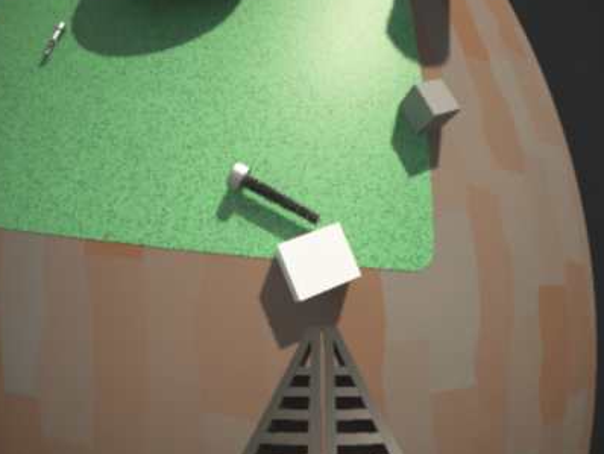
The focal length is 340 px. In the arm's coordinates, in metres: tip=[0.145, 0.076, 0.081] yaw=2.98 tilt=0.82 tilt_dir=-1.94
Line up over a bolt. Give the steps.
Bolt: pixel (257, 187)
Spot straight below the gripper: (297, 326)
Offset right in the image: about -0.025 m
Offset up in the image: about 0.072 m
Image right, in the arm's axes = (cos(yaw), sin(yaw)) = (cos(2.98), sin(2.98)) = (-0.987, 0.161)
Image up, in the arm's axes = (-sin(yaw), cos(yaw)) = (-0.161, -0.987)
Move = offset right * image right + offset up * image up = -0.025 * (-0.987, 0.161) + 0.072 * (-0.161, -0.987) = (0.013, -0.075) m
Goal = tip + move = (0.145, 0.076) + (0.013, -0.075) = (0.158, 0.001) m
Length of the move = sqrt(0.013^2 + (-0.075)^2) = 0.076 m
Lined up to begin with (within 0.02 m)? 0.076 >= 0.02, so no
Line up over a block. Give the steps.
Block: pixel (316, 261)
Spot straight below the gripper: (297, 326)
Offset right in the image: about 0.006 m
Offset up in the image: about 0.032 m
Image right, in the arm's axes = (cos(yaw), sin(yaw)) = (cos(2.98), sin(2.98)) = (-0.987, 0.161)
Image up, in the arm's axes = (-sin(yaw), cos(yaw)) = (-0.161, -0.987)
Move = offset right * image right + offset up * image up = 0.006 * (-0.987, 0.161) + 0.032 * (-0.161, -0.987) = (-0.011, -0.031) m
Goal = tip + move = (0.145, 0.076) + (-0.011, -0.031) = (0.134, 0.045) m
Length of the move = sqrt((-0.011)^2 + (-0.031)^2) = 0.033 m
Lined up to begin with (within 0.02 m)? 0.033 >= 0.02, so no
